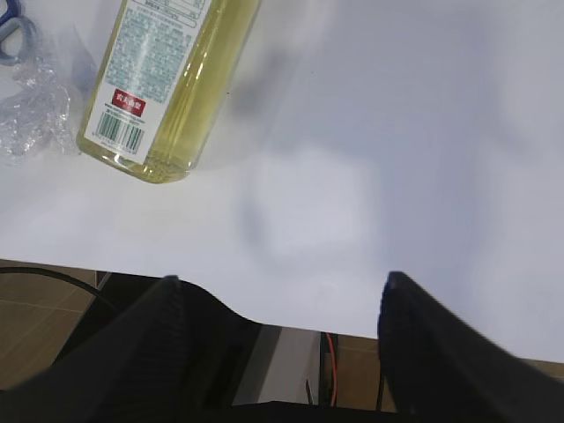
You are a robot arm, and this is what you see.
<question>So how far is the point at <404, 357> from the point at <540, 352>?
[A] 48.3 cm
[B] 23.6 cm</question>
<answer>B</answer>
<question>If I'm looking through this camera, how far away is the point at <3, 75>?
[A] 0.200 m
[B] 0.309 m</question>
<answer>B</answer>
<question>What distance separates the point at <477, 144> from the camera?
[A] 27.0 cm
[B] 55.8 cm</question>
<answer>A</answer>
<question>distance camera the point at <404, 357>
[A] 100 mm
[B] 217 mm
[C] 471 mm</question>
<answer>A</answer>
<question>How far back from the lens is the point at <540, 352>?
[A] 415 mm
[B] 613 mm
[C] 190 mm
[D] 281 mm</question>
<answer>D</answer>
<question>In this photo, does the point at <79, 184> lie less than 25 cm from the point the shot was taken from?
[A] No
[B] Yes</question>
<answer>A</answer>
